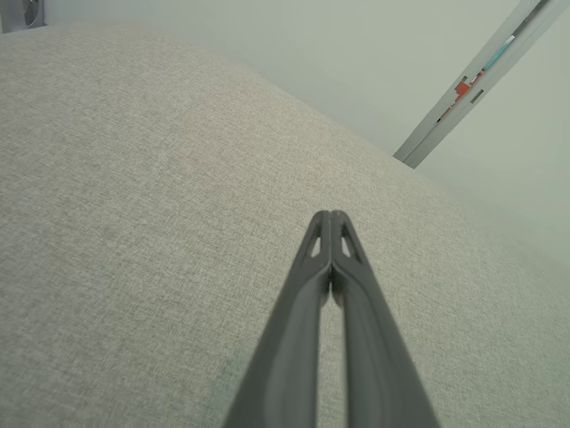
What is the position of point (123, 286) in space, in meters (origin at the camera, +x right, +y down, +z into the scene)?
(-0.084, 0.038, 0.161)

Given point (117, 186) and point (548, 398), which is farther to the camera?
point (548, 398)

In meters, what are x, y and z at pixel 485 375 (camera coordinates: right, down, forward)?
(0.160, 0.130, 0.215)

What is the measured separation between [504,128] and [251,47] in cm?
63.5

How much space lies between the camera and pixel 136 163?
212mm

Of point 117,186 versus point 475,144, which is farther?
point 475,144

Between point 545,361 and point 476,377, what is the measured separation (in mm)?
118

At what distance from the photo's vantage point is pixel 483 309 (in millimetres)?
263

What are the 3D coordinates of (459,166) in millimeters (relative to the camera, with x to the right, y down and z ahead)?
(464, -127, 715)

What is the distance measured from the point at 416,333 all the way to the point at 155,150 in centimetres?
24.3

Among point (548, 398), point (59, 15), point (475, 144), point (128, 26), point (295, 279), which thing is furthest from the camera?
point (59, 15)

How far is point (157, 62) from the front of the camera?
12.63 inches

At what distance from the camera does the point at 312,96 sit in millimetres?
705

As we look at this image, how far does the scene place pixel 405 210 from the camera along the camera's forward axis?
0.322 meters

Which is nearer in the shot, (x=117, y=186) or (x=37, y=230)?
(x=37, y=230)

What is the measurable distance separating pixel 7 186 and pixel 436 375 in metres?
0.294

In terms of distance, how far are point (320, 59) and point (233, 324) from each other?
64.6 centimetres

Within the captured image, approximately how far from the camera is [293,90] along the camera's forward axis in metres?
0.710

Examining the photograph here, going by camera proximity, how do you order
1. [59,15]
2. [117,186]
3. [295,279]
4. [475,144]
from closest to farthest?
[295,279], [117,186], [475,144], [59,15]

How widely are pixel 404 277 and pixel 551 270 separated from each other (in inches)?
14.96

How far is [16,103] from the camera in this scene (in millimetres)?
208

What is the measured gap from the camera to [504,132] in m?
0.633

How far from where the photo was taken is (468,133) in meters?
0.659
